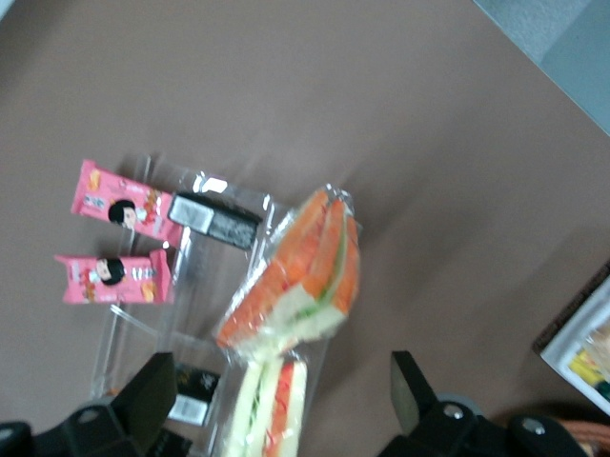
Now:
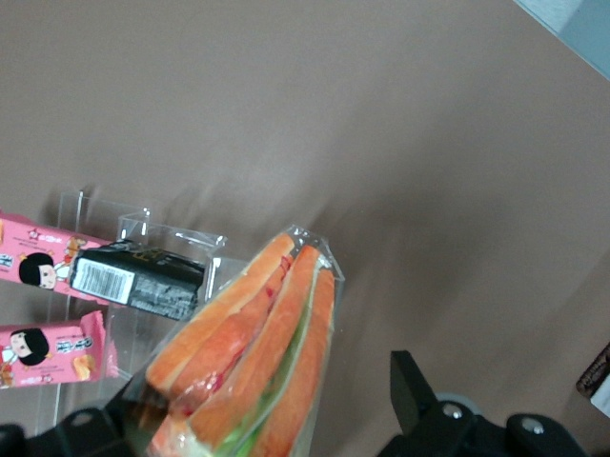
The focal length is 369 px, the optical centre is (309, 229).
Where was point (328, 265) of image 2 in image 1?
[351, 214]
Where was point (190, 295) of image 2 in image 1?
[251, 230]
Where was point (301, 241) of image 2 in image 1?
[334, 198]
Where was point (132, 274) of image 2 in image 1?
[213, 212]
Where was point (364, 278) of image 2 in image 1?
[370, 245]
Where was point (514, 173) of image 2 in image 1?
[496, 170]
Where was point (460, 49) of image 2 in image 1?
[461, 69]
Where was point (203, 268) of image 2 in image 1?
[259, 213]
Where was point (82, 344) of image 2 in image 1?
[150, 273]
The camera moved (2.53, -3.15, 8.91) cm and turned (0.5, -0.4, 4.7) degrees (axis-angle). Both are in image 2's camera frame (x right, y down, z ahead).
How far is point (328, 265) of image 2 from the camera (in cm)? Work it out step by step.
In image 1: (351, 214)
Lens distortion: small
With the camera's turn undone = (351, 214) rotated by (-0.5, 0.4, -4.7) degrees = (352, 214)
Disparity in y = 214 − 265 = -51 px
Pixels from centre = 214 − 229 = -15 px
Depth = (focal length × move down − pixels from centre × move ahead) / disparity = (369 × (-3.15) − (-15) × 8.91) / (-51) = (-1162.35 − (-133.65)) / (-51) = -1028.7 / (-51) = 20.2 cm
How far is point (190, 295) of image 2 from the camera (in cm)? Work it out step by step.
In image 1: (251, 230)
Lens distortion: small
With the camera's turn undone = (251, 230) rotated by (-0.5, 0.4, -4.7) degrees = (254, 238)
Disparity in x = 254 − 190 = 64 px
Pixels from centre = 254 − 309 = -55 px
Depth = (focal length × move right − pixels from centre × move ahead) / disparity = (369 × 2.53 − (-55) × 8.91) / 64 = (933.57 − (-490.05)) / 64 = 1423.62 / 64 = 22.2 cm
